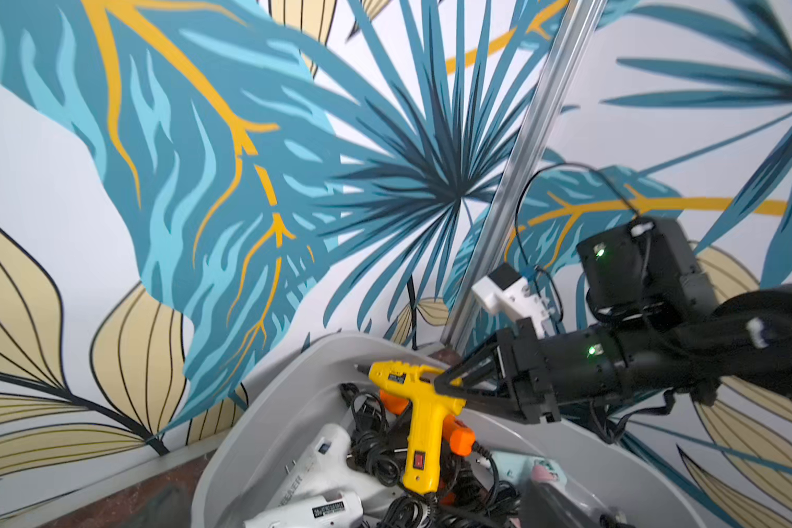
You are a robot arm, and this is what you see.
The lateral offset of the yellow glue gun from the gripper fingertips is 6 centimeters right.
Along the tool axis, the yellow glue gun sits beyond the tool tip by 26 centimeters.
